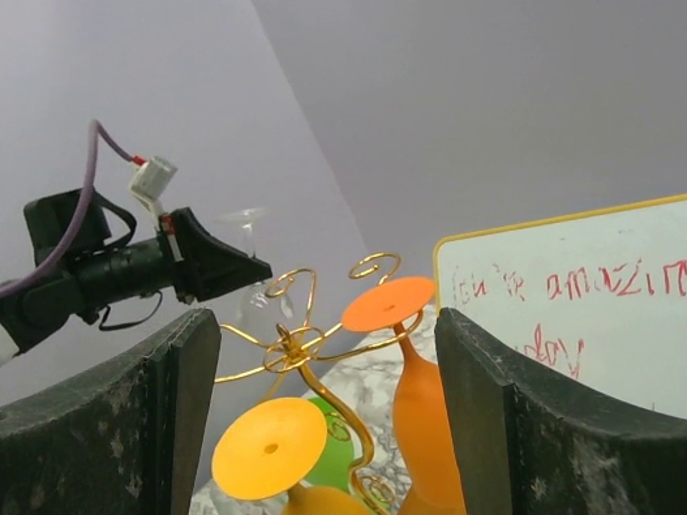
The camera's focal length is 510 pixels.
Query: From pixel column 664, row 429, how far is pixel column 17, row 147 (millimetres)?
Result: 824 mm
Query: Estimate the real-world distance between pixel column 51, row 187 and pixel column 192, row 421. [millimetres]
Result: 730 mm
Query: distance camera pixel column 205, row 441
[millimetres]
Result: 881 mm
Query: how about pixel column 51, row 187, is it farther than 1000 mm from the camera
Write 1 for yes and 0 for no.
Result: 0
